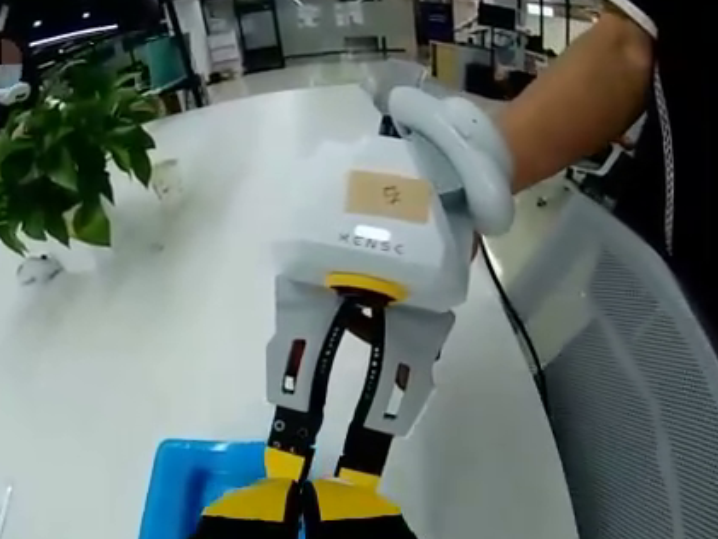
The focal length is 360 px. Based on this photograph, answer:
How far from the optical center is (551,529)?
21.0 cm

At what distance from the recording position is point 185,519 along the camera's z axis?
0.213 metres

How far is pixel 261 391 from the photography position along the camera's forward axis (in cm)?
32.4

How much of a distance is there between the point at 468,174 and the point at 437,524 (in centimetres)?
25.4

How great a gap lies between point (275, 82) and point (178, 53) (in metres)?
3.705

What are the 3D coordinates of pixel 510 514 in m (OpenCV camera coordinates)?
(0.134, 0.190, 0.226)

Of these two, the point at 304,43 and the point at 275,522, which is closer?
the point at 275,522

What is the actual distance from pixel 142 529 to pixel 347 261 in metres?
0.236

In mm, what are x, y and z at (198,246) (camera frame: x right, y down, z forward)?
(-246, -41, 521)

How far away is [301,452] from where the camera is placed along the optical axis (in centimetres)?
15.6

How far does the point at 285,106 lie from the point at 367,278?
50.16 inches

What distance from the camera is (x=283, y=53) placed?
16.842ft

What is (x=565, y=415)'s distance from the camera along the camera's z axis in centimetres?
32.2

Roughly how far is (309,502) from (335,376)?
0.248 metres

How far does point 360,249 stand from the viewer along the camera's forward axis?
0.105 meters

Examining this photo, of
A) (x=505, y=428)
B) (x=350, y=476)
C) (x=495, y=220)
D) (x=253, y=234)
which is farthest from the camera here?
(x=253, y=234)

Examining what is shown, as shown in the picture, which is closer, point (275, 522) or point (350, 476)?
point (275, 522)

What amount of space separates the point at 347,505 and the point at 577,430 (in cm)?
33.2

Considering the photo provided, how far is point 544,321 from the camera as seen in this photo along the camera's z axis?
14.89 inches

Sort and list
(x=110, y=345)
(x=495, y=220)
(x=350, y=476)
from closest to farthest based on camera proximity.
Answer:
(x=495, y=220) < (x=350, y=476) < (x=110, y=345)

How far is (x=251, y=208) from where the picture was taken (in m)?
0.604

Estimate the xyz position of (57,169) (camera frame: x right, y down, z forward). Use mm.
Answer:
(-357, -140, 316)
